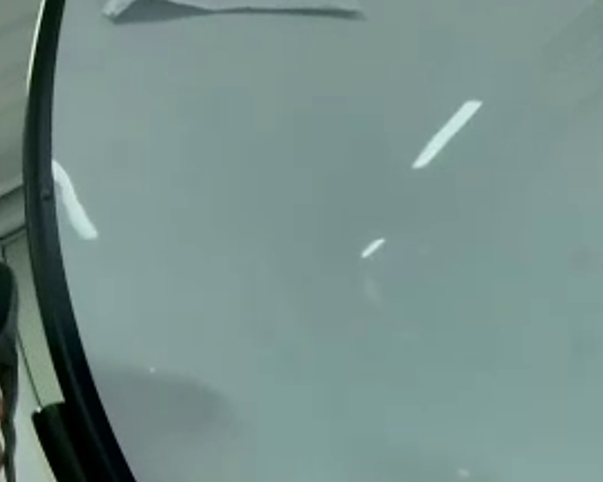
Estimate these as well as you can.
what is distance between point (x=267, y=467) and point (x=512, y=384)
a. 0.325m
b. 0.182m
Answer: b.
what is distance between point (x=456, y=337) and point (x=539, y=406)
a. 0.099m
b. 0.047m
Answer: a.
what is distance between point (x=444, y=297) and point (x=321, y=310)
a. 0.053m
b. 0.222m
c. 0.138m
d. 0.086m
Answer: d.
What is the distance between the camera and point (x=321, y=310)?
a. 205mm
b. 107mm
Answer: a.
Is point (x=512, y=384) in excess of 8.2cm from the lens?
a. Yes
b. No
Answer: a.
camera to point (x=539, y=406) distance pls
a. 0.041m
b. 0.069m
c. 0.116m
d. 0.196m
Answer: d.
